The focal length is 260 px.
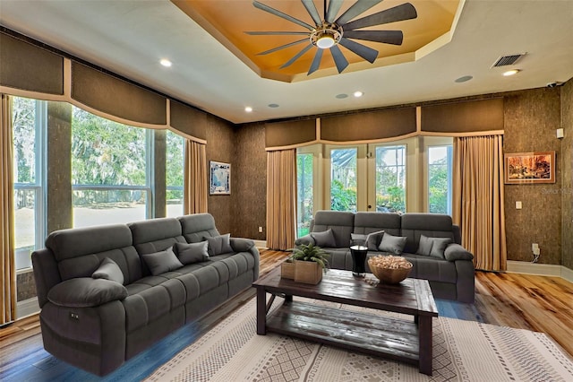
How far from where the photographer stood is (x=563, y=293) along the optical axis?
10.6 ft

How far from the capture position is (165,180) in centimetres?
438

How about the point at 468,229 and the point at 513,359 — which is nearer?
the point at 513,359

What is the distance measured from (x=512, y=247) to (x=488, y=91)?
2.50 m

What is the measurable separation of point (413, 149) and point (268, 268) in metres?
3.32

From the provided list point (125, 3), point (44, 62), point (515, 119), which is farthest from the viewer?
point (515, 119)

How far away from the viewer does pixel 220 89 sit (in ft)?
13.1

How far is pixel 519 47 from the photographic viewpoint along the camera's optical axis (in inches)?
110

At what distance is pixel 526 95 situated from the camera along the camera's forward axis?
406cm

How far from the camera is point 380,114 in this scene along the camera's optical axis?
4859 millimetres

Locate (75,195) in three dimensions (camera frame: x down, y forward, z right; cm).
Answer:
(6, 321, -259)

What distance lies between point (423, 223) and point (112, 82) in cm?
463

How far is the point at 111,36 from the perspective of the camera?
2627 millimetres

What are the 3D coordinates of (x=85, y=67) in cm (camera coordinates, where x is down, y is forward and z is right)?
(-147, 311, -239)

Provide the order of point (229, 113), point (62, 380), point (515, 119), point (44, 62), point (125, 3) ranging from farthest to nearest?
point (229, 113) > point (515, 119) > point (44, 62) > point (125, 3) > point (62, 380)

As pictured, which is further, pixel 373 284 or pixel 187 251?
pixel 187 251

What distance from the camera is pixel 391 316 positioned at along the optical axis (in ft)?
8.57

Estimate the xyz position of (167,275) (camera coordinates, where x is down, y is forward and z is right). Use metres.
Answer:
(0.82, 2.53, -1.15)

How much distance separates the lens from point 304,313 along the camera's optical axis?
2508 millimetres

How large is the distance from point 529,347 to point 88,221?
187 inches

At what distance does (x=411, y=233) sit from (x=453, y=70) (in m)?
2.22

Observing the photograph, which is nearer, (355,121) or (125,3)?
(125,3)

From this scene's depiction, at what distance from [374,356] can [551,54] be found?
3.76m
